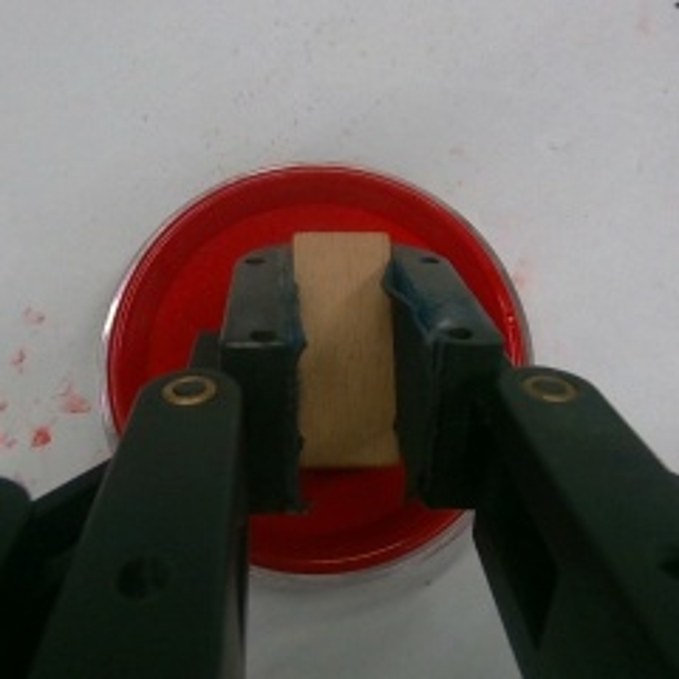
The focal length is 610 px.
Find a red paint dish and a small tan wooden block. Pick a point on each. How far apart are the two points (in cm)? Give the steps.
Red paint dish: pixel (360, 530), depth ≈ 10.5 cm
Small tan wooden block: pixel (343, 369), depth ≈ 9.9 cm
Offset across the image ≈ 2.8 cm
Depth offset = 10.5 - 9.9 = 0.6 cm
Total distance = √(offset across the image² + depth offset²) = √(2.8² + 0.6²) = 2.9 cm
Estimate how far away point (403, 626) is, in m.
0.11
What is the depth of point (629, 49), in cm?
13.8
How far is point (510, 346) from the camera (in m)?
0.11
